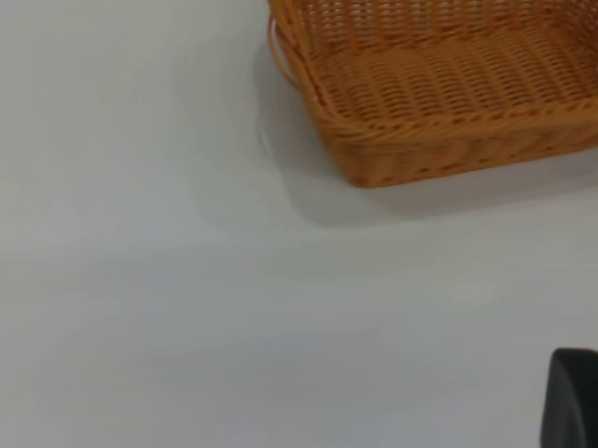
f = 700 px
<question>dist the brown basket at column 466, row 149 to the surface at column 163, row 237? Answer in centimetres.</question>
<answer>21.7</answer>
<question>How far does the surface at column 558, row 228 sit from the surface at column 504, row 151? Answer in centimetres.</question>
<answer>7.0</answer>
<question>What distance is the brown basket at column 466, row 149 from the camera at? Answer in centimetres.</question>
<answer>46.5</answer>
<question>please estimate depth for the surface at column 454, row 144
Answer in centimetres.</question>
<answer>44.9</answer>
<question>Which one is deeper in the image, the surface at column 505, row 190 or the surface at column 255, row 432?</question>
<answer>surface at column 505, row 190</answer>
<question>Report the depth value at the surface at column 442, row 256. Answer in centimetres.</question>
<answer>48.7</answer>
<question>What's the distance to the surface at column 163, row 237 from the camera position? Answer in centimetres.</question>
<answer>50.2</answer>
